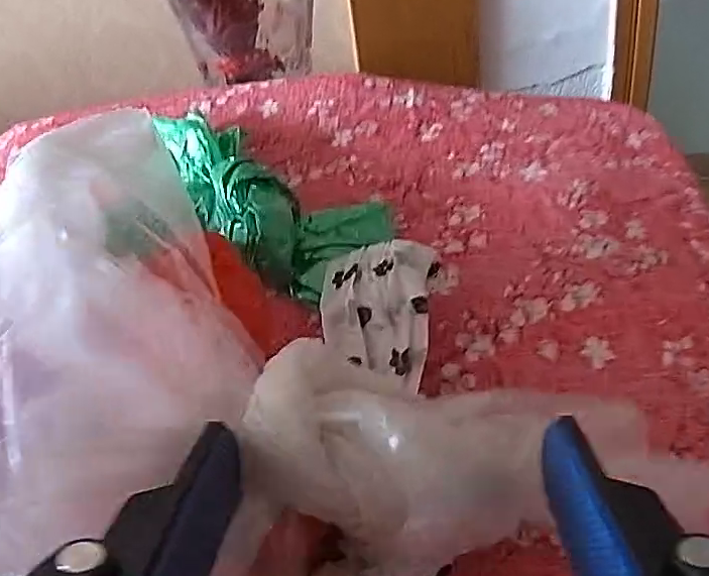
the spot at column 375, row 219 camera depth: 8.5 inches
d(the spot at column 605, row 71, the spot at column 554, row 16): 4.7 inches
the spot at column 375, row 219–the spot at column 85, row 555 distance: 6.4 inches
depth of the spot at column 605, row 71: 31.8 inches
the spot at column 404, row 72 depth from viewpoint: 31.5 inches
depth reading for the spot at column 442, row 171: 9.6 inches
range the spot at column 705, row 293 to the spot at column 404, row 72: 27.0 inches
